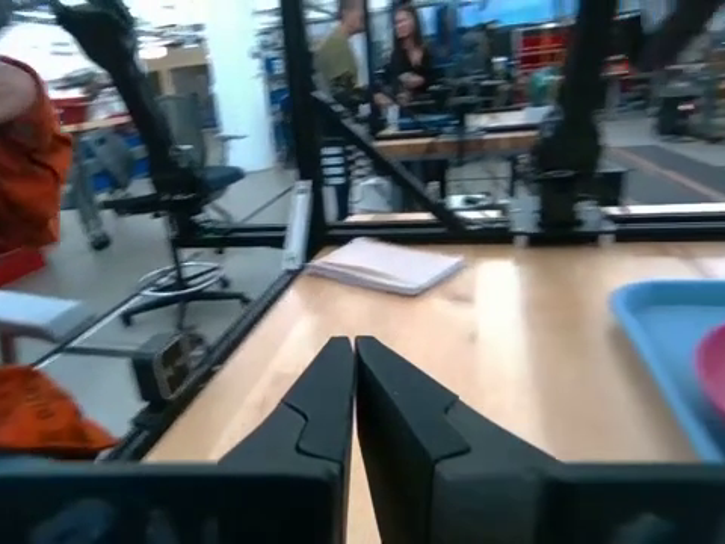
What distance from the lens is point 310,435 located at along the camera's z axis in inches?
2.44

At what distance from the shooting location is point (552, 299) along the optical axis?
56.0 cm

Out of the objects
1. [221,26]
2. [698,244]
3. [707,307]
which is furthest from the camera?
[221,26]

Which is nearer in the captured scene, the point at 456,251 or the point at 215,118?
the point at 456,251

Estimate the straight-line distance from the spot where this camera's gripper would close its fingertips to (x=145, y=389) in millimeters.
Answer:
331

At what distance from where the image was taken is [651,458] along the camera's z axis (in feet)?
1.070

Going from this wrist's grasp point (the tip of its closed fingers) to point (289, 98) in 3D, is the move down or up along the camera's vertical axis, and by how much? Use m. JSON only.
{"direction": "up", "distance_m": 0.280}

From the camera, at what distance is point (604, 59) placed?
0.588 m

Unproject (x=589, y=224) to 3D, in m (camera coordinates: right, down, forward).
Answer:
(0.320, -0.068, 0.729)

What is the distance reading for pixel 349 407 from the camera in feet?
0.236

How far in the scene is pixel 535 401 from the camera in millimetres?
388

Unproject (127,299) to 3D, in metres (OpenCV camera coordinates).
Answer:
(-1.343, 0.160, 2.660)

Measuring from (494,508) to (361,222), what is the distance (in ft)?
2.582

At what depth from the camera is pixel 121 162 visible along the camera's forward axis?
8.204 ft

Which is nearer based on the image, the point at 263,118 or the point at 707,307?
the point at 707,307

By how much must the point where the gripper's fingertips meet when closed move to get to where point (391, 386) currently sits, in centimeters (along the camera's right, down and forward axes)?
(0.6, 0.0, -2.9)

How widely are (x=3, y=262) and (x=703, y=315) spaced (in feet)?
12.377

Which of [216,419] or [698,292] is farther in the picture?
[698,292]

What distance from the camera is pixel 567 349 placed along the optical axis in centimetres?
46.1

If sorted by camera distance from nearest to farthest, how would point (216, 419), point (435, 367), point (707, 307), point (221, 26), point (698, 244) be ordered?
point (216, 419)
point (435, 367)
point (707, 307)
point (698, 244)
point (221, 26)

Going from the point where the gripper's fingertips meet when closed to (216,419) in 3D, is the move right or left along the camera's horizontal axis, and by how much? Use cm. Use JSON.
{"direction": "left", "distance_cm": 11.4}

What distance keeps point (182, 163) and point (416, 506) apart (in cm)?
86.1

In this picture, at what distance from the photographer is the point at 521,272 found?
63.9 cm

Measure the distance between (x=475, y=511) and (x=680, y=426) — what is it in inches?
14.81

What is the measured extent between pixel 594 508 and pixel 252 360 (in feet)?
1.495

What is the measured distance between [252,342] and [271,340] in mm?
19

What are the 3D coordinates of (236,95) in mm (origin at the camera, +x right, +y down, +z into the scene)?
(-1297, -1799, 4872)
